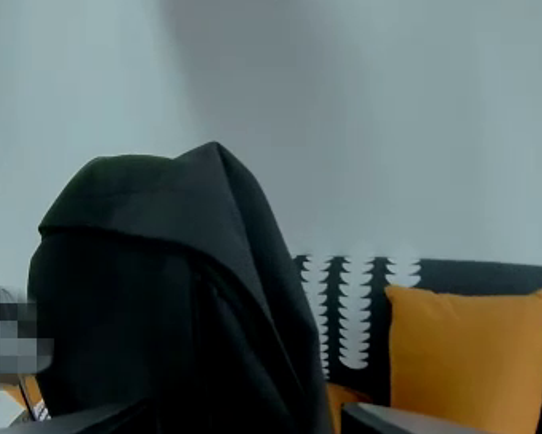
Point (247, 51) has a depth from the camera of 32 centimetres.
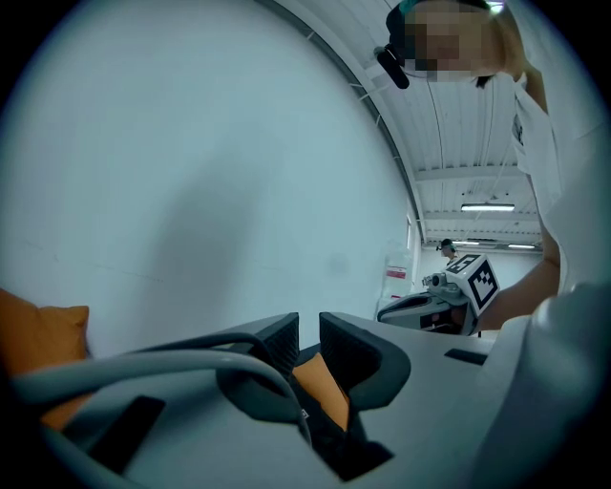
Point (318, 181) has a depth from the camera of 63 centimetres.
